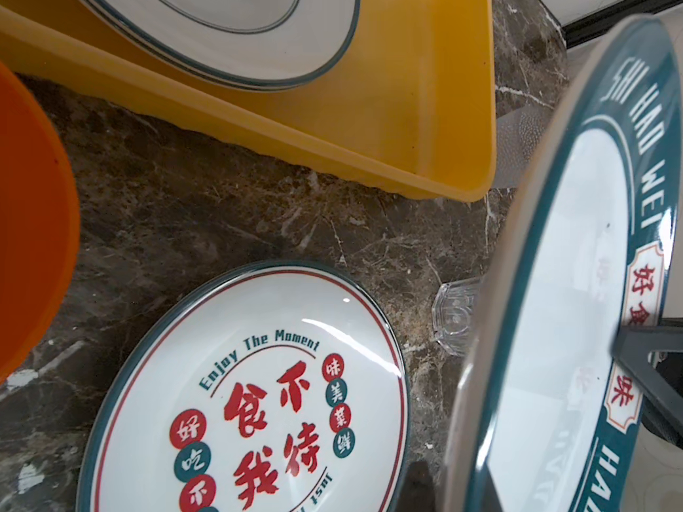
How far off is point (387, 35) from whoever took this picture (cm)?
39.0 cm
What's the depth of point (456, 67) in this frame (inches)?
15.5 in
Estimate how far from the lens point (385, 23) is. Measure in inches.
15.3 in
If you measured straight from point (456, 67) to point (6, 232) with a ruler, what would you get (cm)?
35.0 cm
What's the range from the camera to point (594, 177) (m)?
0.143 m
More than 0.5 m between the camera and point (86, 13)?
no
